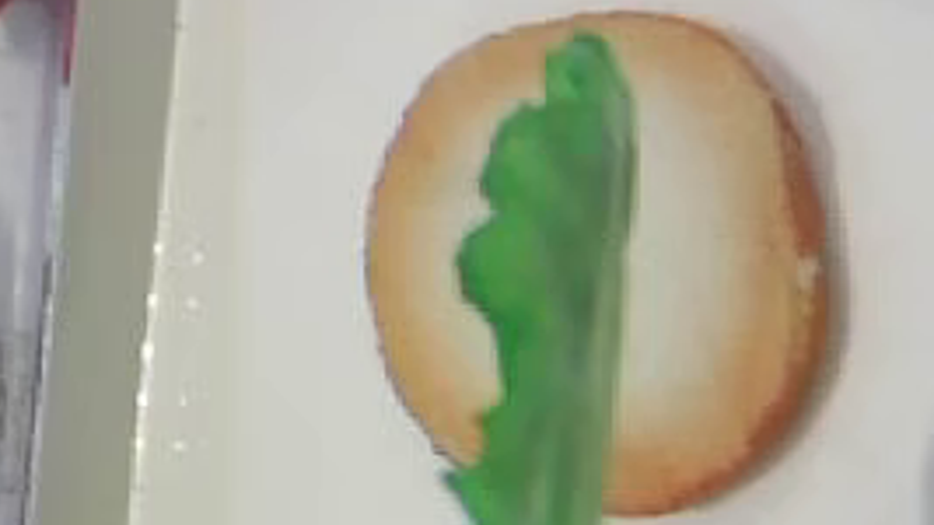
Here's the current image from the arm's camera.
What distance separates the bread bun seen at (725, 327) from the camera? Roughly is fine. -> Approximately 31cm.
